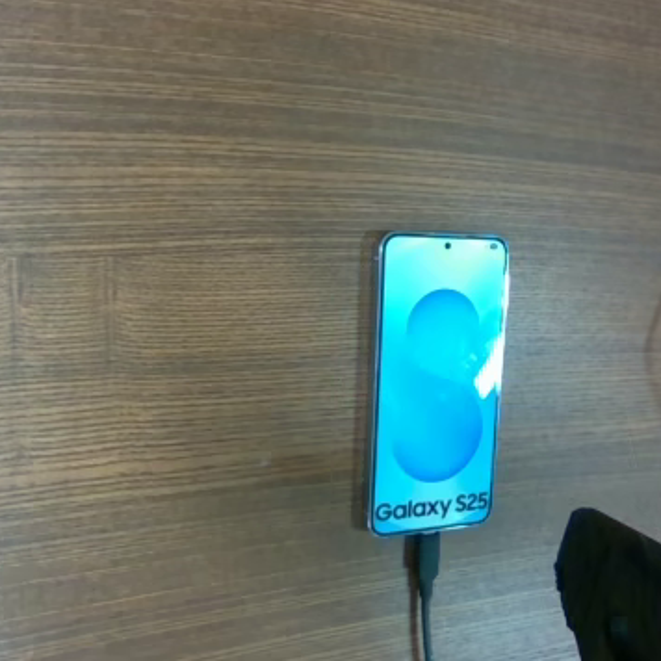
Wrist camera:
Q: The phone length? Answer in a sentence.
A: The longest side of the phone is approximately 14.5 centimeters.
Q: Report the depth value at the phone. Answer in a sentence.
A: The phone sits 28.7 centimeters from the camera.
